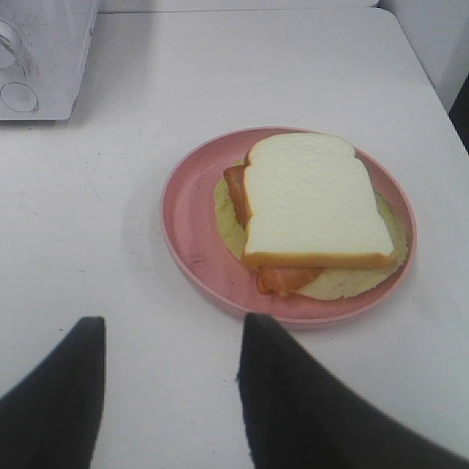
the sandwich at [308, 205] offset from the fingertips along pointing direction ... 27.0 centimetres
hand lateral shift for the round pink plate at [187, 214] ... right by 2.0 centimetres
forward distance from fingertips along the gripper's pointing direction to the round pink plate at [187, 214] ... 32.0 centimetres
